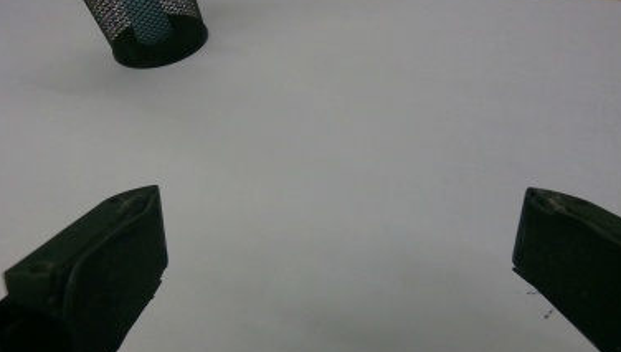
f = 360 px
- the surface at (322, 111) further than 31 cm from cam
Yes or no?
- No
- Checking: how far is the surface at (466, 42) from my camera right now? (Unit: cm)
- About 27.8 cm
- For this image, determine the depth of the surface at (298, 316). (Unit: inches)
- About 5.9 in
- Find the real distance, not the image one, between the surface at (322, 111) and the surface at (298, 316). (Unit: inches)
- About 5.3 in
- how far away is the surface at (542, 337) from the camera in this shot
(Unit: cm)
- About 13.7 cm
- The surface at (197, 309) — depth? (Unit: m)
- About 0.154 m
